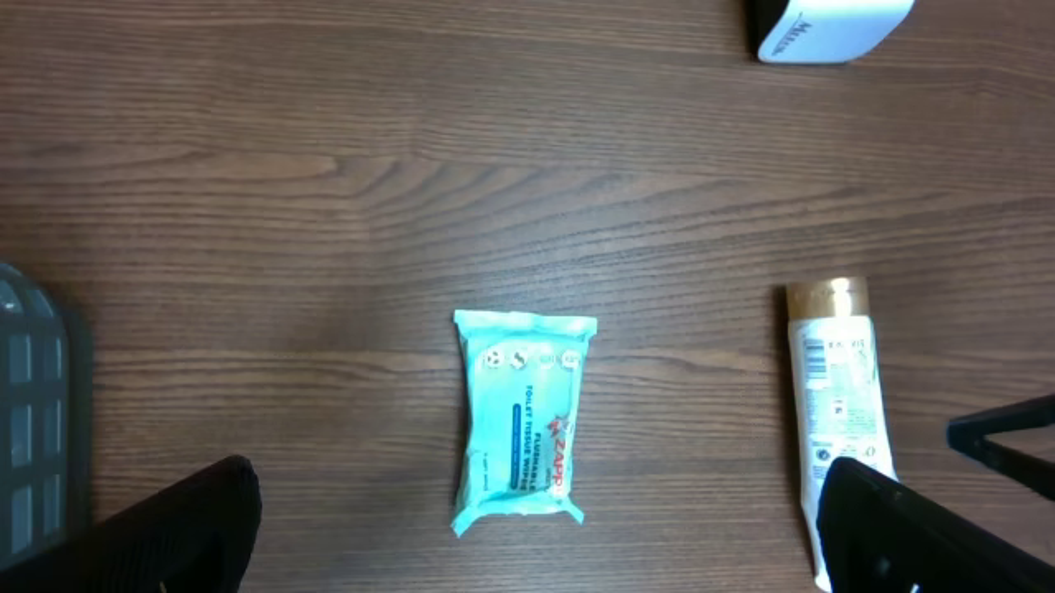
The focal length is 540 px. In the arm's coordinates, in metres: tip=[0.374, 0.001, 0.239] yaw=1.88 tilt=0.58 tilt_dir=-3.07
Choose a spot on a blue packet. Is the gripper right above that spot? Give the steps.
Blue packet: at (521, 346)
Spot straight below the gripper: (470, 396)
Error right in the image ≈ 0.030 m
Error up in the image ≈ 0.029 m
Image right, in the arm's axes = (cos(yaw), sin(yaw)) = (cos(1.88), sin(1.88)) = (-0.304, 0.953)
Image up, in the arm's axes = (-sin(yaw), cos(yaw)) = (-0.953, -0.304)
Move = error right · image right + error up · image up = 0.030 · (-0.304, 0.953) + 0.029 · (-0.953, -0.304) = (-0.037, 0.020) m
Target = tip + move = (0.374, 0.001) + (-0.037, 0.020) = (0.337, 0.021) m
Distance to move = √((-0.037)² + 0.020²) = 0.042 m
Lined up (within 0.02 m)? 0.042 ≥ 0.02, so no
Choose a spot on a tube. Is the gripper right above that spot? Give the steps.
Tube: at (829, 322)
Spot straight below the gripper: (470, 396)
Error right in the image ≈ 0.220 m
Error up in the image ≈ 0.046 m
Image right, in the arm's axes = (cos(yaw), sin(yaw)) = (cos(1.88), sin(1.88)) = (-0.304, 0.953)
Image up, in the arm's axes = (-sin(yaw), cos(yaw)) = (-0.953, -0.304)
Move = error right · image right + error up · image up = 0.220 · (-0.304, 0.953) + 0.046 · (-0.953, -0.304) = (-0.111, 0.196) m
Target = tip + move = (0.374, 0.001) + (-0.111, 0.196) = (0.263, 0.197) m
Distance to move = √((-0.111)² + 0.196²) = 0.225 m
Lined up (within 0.02 m)? 0.225 ≥ 0.02, so no
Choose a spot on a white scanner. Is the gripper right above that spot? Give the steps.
White scanner: at (815, 32)
Spot straight below the gripper: (470, 396)
Error right in the image ≈ 0.224 m
Error up in the image ≈ 0.242 m
Image right, in the arm's axes = (cos(yaw), sin(yaw)) = (cos(1.88), sin(1.88)) = (-0.304, 0.953)
Image up, in the arm's axes = (-sin(yaw), cos(yaw)) = (-0.953, -0.304)
Move = error right · image right + error up · image up = 0.224 · (-0.304, 0.953) + 0.242 · (-0.953, -0.304) = (-0.299, 0.140) m
Target = tip + move = (0.374, 0.001) + (-0.299, 0.140) = (0.075, 0.141) m
Distance to move = √((-0.299)² + 0.140²) = 0.330 m
Lined up (within 0.02 m)? 0.330 ≥ 0.02, so no
